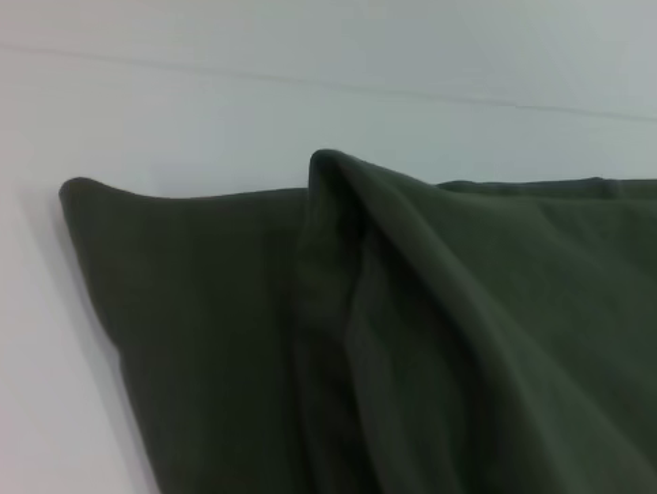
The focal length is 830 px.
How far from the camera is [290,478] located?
237mm

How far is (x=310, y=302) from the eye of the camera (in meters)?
0.278

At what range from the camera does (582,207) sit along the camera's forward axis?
15.27 inches

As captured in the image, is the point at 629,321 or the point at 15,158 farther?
the point at 629,321

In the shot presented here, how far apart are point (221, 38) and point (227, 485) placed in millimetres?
219

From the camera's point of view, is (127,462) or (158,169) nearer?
(127,462)

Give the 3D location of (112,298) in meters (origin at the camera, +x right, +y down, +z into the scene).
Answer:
(-0.066, 0.016, 0.254)

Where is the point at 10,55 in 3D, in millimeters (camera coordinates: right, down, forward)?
(-119, -72, 314)

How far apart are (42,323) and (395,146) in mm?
186

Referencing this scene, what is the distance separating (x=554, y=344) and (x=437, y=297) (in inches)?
2.74

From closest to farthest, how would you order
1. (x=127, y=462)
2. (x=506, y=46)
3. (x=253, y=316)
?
1. (x=127, y=462)
2. (x=253, y=316)
3. (x=506, y=46)

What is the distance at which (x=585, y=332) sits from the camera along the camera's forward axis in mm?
340

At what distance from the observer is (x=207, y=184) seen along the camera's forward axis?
306mm

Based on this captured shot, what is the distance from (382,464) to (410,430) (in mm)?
16

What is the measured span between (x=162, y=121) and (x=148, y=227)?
0.059 m

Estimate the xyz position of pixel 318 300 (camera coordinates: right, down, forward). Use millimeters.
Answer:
(-3, 18, 279)

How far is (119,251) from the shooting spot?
0.878ft

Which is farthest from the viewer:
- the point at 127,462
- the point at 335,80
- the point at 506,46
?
the point at 506,46

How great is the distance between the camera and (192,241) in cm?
28.3

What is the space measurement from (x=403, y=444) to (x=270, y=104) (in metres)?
0.169

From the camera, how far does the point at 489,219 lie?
350 mm

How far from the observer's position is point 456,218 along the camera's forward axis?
1.114ft

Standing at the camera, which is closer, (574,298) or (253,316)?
(253,316)
